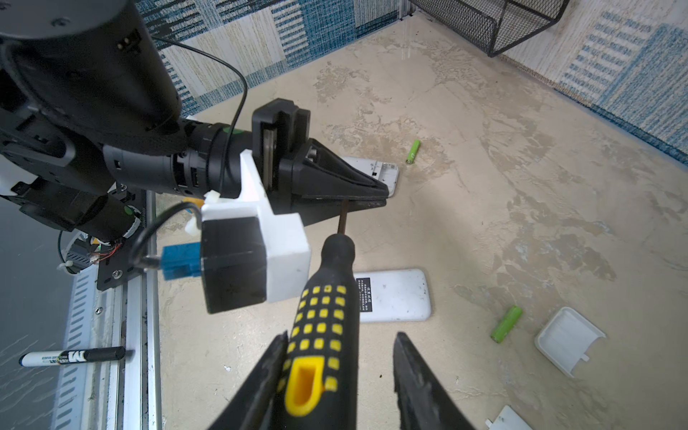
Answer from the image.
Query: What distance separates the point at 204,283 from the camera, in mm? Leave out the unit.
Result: 96
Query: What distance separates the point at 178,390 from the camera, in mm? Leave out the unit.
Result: 288
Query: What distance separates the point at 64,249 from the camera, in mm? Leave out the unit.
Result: 414
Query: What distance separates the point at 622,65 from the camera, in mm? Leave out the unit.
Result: 358
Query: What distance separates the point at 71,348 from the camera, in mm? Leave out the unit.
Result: 333
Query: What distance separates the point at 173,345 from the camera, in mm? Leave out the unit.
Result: 314
